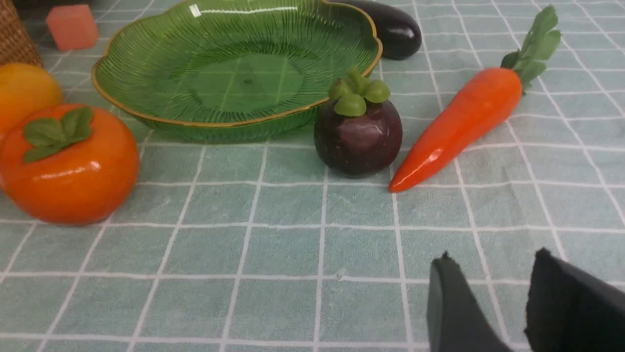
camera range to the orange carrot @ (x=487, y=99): 328 millimetres
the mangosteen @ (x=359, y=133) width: 61 millimetres
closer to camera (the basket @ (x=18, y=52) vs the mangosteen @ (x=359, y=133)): the mangosteen
